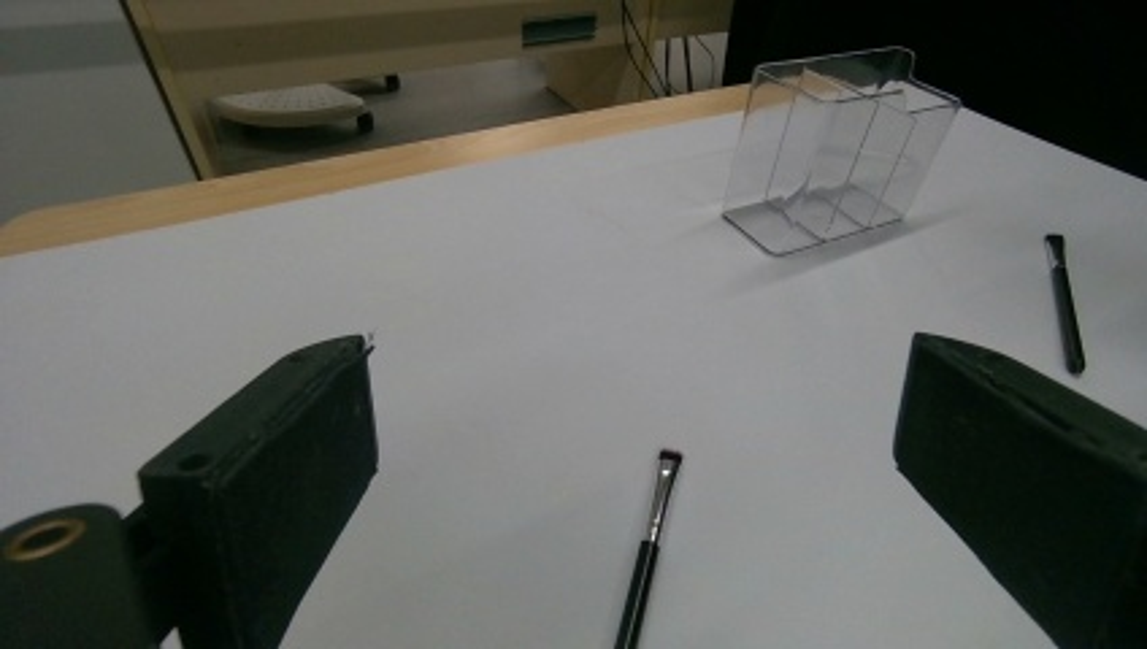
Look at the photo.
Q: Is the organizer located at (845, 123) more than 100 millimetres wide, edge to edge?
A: Yes
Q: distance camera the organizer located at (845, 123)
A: Roughly 323 millimetres.
